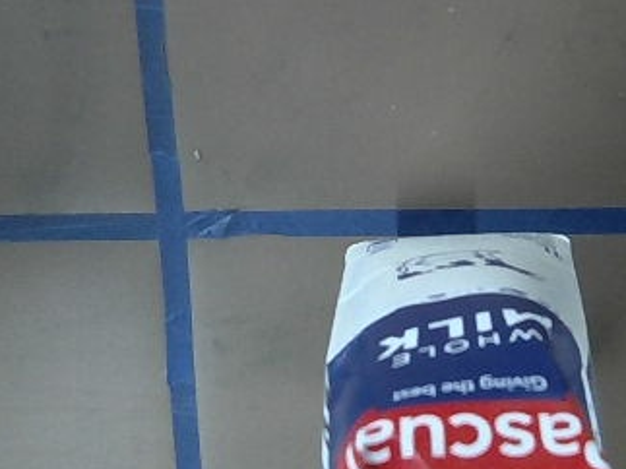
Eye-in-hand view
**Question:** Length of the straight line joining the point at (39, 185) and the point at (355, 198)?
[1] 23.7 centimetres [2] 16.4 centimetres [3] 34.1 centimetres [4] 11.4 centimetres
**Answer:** 4

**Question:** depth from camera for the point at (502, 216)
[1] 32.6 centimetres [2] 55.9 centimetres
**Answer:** 1

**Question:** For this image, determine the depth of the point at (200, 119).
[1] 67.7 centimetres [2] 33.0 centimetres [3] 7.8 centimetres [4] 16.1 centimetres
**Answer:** 2

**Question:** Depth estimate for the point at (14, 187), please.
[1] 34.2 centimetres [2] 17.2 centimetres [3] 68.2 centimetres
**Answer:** 1

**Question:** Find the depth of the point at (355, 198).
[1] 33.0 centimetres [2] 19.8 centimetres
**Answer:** 1

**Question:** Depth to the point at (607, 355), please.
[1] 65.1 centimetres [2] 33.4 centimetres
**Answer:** 2

